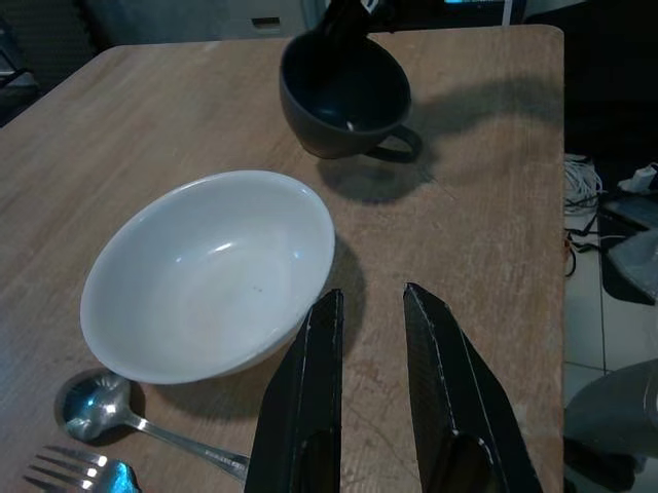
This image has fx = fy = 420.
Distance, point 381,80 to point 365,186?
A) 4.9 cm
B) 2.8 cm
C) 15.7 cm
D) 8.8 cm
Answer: D)
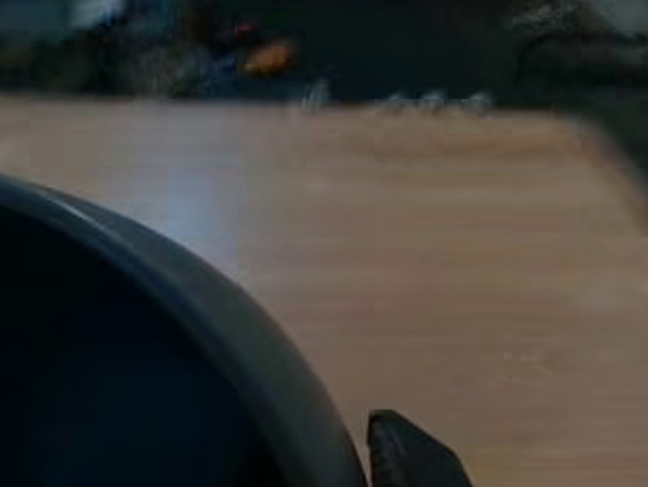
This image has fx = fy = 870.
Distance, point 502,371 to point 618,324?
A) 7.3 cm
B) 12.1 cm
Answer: A)
